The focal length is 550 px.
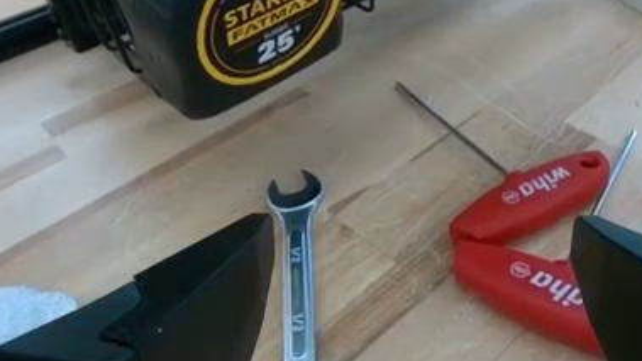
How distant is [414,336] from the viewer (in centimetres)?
20.3

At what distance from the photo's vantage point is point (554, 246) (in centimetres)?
21.8

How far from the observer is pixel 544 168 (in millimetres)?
232

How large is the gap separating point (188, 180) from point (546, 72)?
0.208 meters

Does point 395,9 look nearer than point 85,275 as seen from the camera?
No

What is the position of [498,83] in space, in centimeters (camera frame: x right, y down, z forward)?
(10.2, -5.5, 30.4)

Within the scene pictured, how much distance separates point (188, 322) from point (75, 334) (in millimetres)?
13

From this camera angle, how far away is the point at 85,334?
65 millimetres

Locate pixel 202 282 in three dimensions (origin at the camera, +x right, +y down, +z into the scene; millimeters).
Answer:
(-16, 14, 78)

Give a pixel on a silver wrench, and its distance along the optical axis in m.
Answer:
(293, 311), 0.215 m

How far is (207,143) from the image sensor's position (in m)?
0.301

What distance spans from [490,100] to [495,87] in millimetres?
14

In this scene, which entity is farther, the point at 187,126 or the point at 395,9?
the point at 395,9

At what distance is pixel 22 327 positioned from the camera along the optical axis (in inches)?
8.66

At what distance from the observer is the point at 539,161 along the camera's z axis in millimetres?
255

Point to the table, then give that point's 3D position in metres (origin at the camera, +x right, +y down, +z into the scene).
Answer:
[417,346], at (0.035, 0.060, 0.200)

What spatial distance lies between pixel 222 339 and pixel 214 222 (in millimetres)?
175

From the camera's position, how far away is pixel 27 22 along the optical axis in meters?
0.400

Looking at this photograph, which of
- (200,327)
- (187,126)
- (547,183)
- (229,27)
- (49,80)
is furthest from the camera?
(49,80)
